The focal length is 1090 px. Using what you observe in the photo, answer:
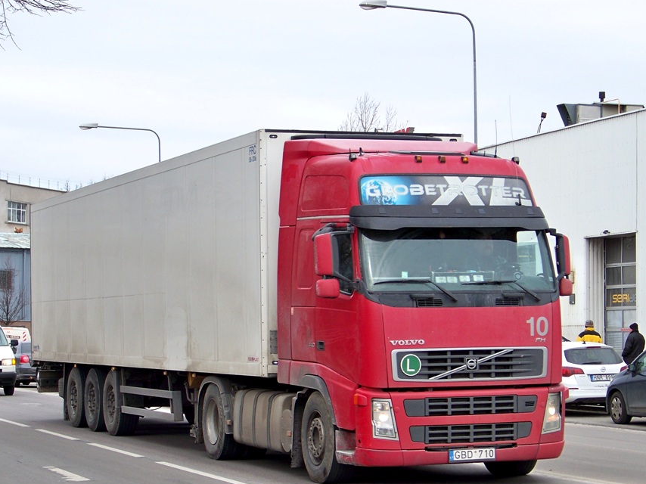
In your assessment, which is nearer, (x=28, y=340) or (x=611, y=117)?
(x=611, y=117)

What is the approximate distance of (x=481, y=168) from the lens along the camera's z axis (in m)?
11.1

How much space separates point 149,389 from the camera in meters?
16.2

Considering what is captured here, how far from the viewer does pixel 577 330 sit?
109 feet

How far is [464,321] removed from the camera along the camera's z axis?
33.9ft

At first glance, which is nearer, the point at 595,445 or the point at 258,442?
the point at 258,442

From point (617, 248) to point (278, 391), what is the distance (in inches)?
883

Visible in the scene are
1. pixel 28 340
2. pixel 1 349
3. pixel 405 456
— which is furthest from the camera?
pixel 28 340

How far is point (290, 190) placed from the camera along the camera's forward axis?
468 inches

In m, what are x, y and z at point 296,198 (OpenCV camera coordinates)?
(-0.28, -0.47, 11.71)

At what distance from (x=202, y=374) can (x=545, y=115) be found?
35.6m

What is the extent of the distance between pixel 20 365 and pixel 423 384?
95.8ft

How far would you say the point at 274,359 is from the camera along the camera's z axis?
12036 millimetres

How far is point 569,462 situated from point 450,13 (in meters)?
15.7

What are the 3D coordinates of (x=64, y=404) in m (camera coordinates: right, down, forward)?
(-4.78, 3.01, 20.17)

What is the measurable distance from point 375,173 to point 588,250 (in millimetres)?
23621

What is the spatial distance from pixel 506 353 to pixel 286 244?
2.75 meters

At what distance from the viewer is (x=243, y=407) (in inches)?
506

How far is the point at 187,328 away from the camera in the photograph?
1424cm

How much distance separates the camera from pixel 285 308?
38.8 ft

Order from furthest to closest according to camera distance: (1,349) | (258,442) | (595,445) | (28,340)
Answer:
(28,340), (1,349), (595,445), (258,442)

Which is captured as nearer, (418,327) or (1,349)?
(418,327)

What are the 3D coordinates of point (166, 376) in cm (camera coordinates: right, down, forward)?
(-225, 193, 1567)
